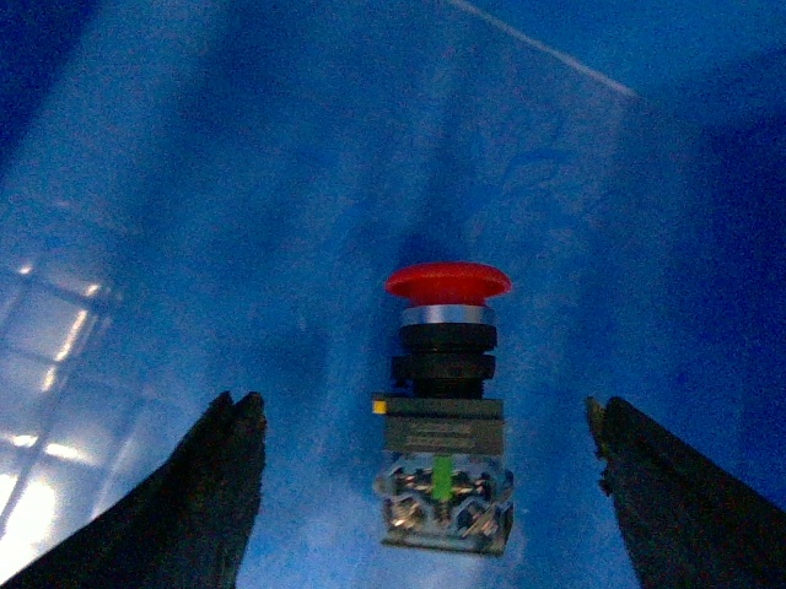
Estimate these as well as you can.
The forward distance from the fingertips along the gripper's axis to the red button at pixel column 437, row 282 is 0.061 m.
